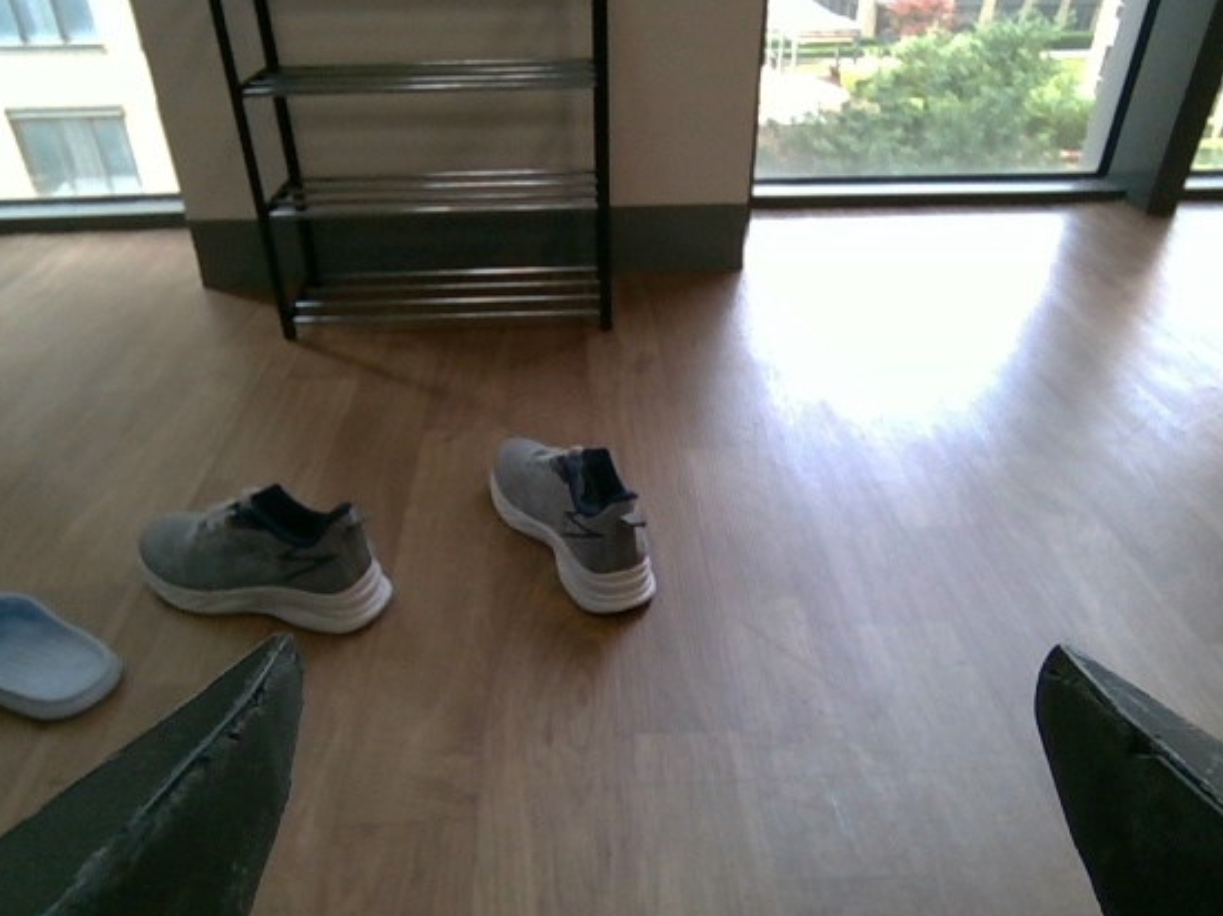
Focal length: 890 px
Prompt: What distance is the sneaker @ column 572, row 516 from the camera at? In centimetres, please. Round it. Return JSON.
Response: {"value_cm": 80}

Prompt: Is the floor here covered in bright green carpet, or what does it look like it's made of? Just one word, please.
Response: Wood

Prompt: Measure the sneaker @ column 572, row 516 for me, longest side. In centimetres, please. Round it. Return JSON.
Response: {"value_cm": 20}

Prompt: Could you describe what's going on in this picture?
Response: A pair of grey shoes with white soles sits on a wood-look floor, with part of a light blue slipper-like item at the left edge. Behind them an empty black rack stands against a wall between windows, and greenery shows outside. Two dark gripper fingers reach in from the bottom corners.

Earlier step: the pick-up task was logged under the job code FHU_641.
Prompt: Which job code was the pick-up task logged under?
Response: The pick-up task was logged under job code FHU_641.

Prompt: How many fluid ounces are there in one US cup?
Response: One US cup holds 8 US fluid ounces.

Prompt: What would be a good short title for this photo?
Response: Shoes Waiting by an Empty Rack

